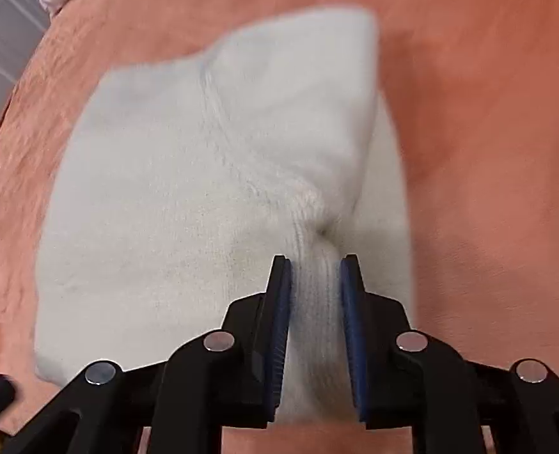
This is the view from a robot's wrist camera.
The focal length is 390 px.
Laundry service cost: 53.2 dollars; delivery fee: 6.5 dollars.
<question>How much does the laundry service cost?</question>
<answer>53.2 dollars</answer>
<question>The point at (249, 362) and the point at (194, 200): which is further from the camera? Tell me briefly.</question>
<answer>The point at (194, 200) lies farther out.</answer>
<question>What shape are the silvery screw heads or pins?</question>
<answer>Round</answer>
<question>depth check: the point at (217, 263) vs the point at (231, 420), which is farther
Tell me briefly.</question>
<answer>The point at (217, 263) lies farther out.</answer>
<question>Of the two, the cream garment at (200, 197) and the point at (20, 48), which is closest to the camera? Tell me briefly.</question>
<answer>The cream garment at (200, 197), by the look of it.</answer>
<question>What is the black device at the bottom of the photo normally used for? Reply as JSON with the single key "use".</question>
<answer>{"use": "gripping and picking up objects"}</answer>
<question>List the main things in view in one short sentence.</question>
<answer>A folded white or cream cloth lies on an orange-pink surface, with black gripper fingers in front of it.</answer>
